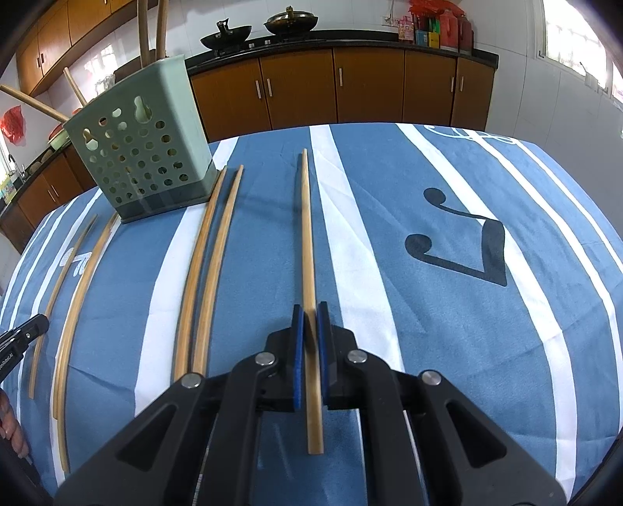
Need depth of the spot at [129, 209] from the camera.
roughly 0.206 m
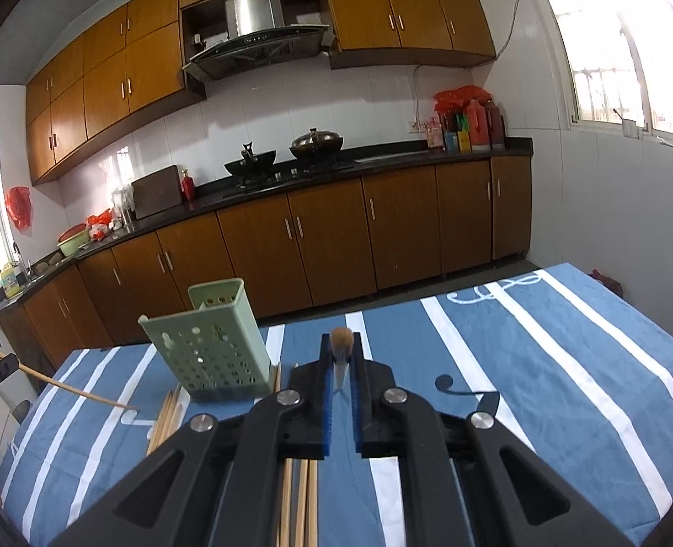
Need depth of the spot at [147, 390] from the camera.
roughly 0.352 m
